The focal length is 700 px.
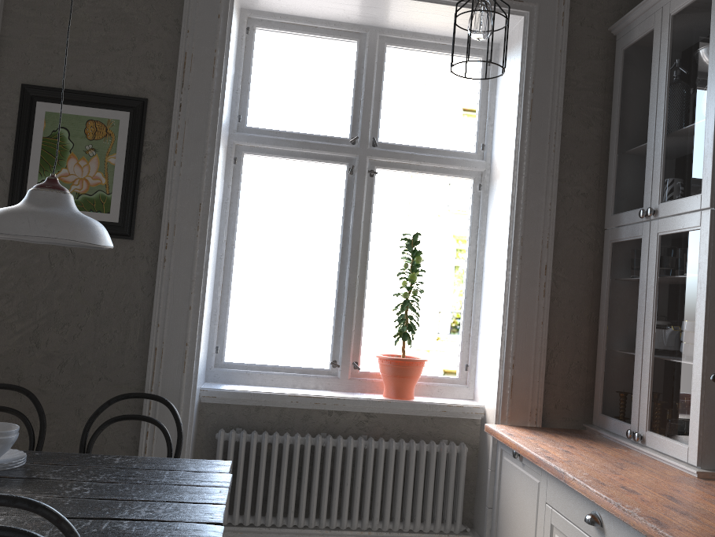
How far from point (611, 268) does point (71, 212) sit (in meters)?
2.27

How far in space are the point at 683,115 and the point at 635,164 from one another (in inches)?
14.7

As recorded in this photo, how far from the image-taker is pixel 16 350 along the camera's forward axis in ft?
9.70

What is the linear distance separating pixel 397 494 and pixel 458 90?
510cm

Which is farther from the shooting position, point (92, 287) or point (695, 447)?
point (92, 287)

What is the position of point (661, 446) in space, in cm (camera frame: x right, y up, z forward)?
(114, -67, 260)

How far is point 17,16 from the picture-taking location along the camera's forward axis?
9.87ft

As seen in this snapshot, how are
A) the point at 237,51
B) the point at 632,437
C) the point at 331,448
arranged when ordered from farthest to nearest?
the point at 237,51 → the point at 331,448 → the point at 632,437

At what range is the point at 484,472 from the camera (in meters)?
3.28

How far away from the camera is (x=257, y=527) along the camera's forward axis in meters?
3.21

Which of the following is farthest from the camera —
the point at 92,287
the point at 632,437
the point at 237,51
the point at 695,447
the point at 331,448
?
the point at 237,51

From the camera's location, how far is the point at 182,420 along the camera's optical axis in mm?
3000

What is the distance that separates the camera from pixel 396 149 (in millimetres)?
3581

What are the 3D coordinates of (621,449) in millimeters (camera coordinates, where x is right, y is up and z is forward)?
(1050, -720, 2748)

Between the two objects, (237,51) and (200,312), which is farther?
(237,51)

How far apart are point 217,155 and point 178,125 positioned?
0.20 m

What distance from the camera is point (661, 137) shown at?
2789 mm

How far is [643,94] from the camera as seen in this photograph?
299 cm

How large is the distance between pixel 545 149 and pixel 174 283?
1.79m

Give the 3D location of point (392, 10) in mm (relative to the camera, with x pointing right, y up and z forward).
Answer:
(171, 1243, 3345)

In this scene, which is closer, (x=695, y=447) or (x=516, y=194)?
(x=695, y=447)

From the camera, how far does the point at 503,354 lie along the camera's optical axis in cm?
320

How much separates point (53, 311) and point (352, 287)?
53.9 inches
